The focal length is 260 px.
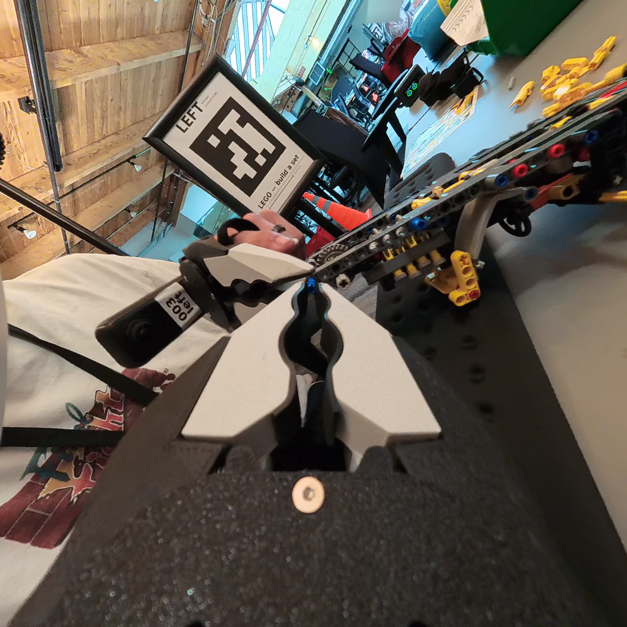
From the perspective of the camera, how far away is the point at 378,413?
0.225ft

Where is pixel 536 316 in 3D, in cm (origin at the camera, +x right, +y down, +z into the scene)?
(12.9, 0.2, 15.2)

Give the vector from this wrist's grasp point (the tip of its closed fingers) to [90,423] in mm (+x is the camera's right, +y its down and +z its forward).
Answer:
(-200, 114, 85)

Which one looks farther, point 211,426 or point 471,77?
point 471,77

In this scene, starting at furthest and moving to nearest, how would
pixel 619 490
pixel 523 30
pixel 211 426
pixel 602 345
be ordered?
pixel 523 30 → pixel 602 345 → pixel 619 490 → pixel 211 426

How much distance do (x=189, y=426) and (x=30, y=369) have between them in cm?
27.8

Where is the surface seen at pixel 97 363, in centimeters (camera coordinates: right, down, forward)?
(-21.3, 4.9, 25.9)

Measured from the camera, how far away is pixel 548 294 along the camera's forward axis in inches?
6.03

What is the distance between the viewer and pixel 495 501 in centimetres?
5.2

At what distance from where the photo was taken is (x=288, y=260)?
0.16m

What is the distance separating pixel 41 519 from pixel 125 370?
0.12m

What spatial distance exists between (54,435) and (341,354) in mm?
269

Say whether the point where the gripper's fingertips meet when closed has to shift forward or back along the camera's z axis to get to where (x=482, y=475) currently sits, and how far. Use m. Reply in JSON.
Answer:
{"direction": "back", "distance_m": 0.096}

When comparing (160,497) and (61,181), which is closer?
(160,497)

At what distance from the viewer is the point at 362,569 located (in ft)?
0.14

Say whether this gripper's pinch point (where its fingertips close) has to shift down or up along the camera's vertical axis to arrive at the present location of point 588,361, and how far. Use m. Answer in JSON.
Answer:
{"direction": "down", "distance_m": 0.037}

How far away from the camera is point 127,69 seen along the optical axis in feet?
10.58

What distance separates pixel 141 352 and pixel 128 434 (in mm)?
175

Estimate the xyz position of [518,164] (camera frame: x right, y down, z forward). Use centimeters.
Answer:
(9.9, -7.2, 12.7)

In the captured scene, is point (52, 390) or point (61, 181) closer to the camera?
point (52, 390)

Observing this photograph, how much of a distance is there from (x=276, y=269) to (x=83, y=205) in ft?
19.09

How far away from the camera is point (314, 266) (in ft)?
0.55

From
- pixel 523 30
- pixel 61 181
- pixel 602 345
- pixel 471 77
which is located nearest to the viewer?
pixel 602 345

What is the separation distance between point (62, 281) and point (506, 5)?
1.992 feet

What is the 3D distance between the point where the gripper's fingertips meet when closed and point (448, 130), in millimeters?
442

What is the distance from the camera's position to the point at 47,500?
0.20m

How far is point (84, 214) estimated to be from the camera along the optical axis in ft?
14.30
